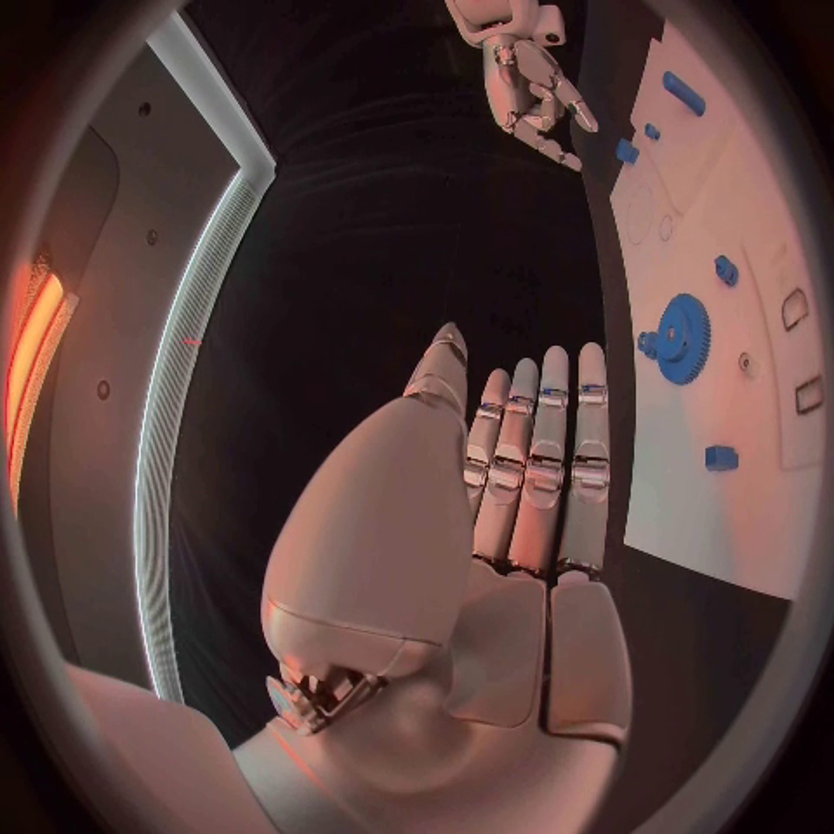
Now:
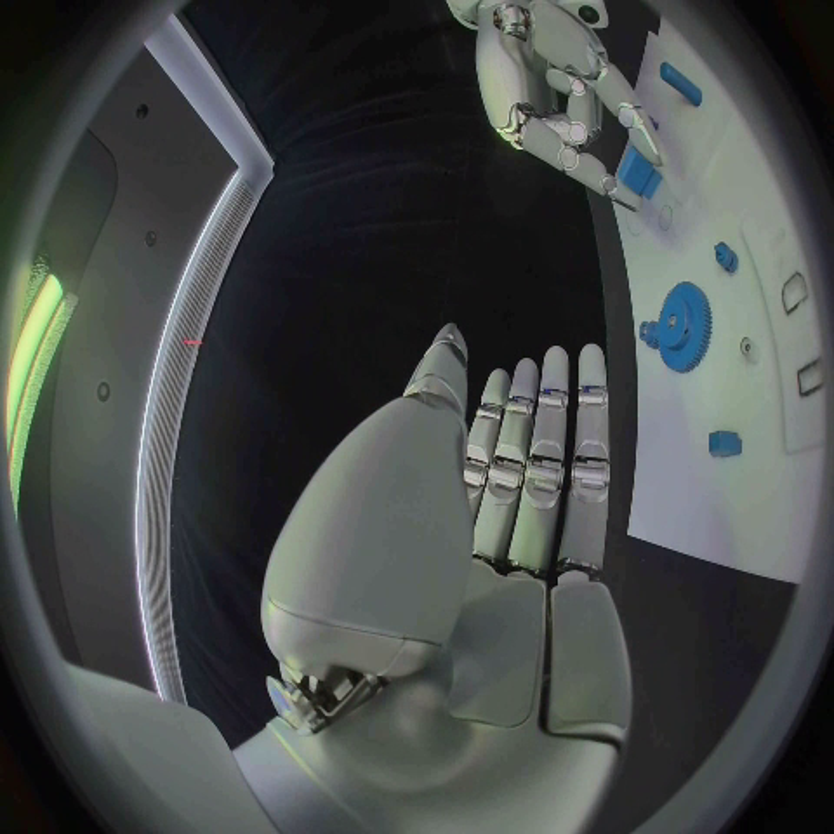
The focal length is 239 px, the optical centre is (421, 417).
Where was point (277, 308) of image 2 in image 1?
[277, 310]
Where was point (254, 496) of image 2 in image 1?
[254, 497]
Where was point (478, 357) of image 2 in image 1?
[477, 357]
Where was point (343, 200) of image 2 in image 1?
[344, 203]
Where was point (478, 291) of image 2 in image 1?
[479, 295]
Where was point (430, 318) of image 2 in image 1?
[430, 320]
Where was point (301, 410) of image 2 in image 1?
[301, 413]
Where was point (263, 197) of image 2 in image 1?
[264, 197]
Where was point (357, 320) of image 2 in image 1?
[357, 323]
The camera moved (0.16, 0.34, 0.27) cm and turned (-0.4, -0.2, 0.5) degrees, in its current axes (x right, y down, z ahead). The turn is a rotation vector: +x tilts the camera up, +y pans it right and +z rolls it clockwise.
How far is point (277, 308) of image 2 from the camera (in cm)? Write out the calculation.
Same point in image 1: (277, 310)
Lens distortion: too large to triangulate
Depth by eye ≈ 78.2 cm
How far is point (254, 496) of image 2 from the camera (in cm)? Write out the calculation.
Same point in image 1: (254, 497)
Lens distortion: too large to triangulate
Depth by eye ≈ 66.8 cm
